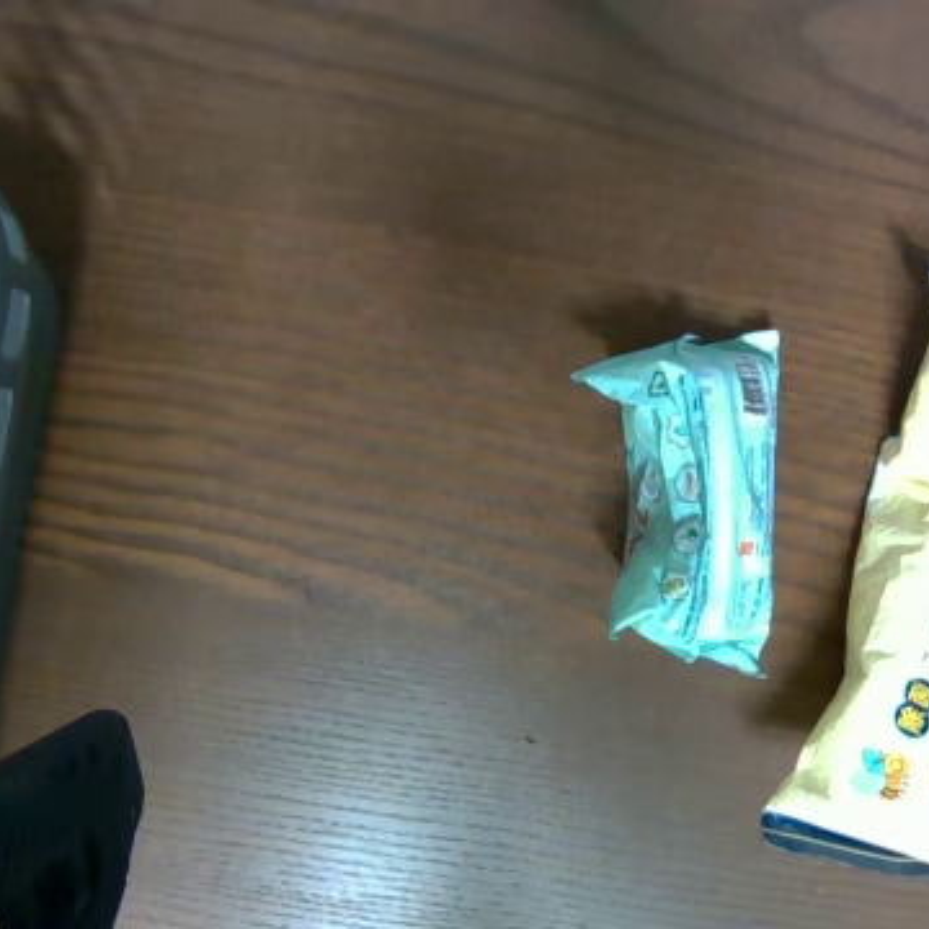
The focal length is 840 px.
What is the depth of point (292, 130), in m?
0.32
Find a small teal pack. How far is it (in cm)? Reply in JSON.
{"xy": [692, 388], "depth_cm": 28.1}
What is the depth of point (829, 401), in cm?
32.7
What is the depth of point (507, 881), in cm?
30.9
